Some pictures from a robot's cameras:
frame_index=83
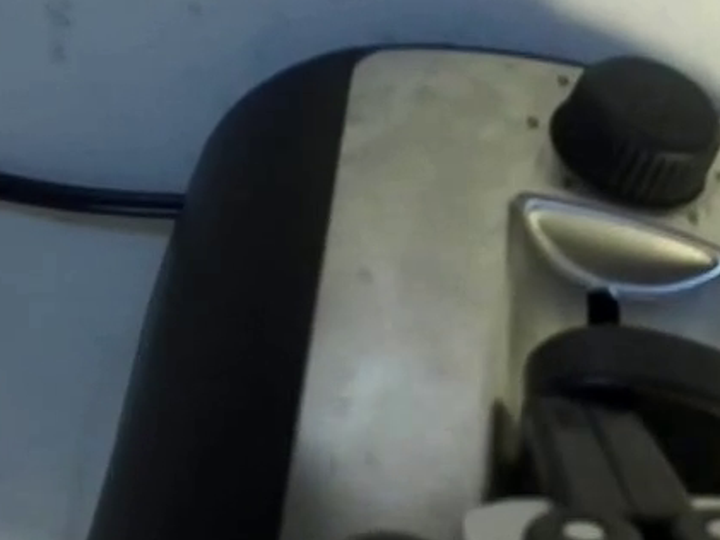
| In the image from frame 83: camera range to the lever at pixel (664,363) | 17.7 cm |
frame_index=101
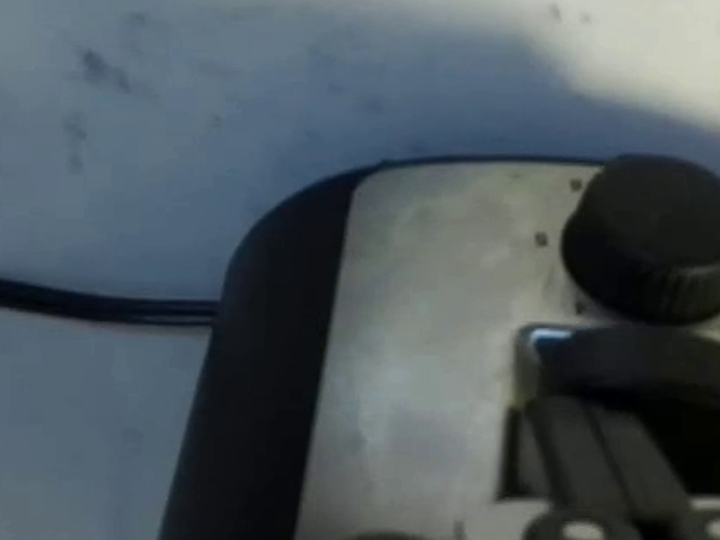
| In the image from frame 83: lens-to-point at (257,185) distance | 22.2 cm |
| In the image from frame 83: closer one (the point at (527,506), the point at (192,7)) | the point at (527,506) |
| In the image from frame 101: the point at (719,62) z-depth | 21.5 cm |
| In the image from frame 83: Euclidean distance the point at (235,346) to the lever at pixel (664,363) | 6.5 cm |
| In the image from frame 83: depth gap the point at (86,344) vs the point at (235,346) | 14.0 cm |
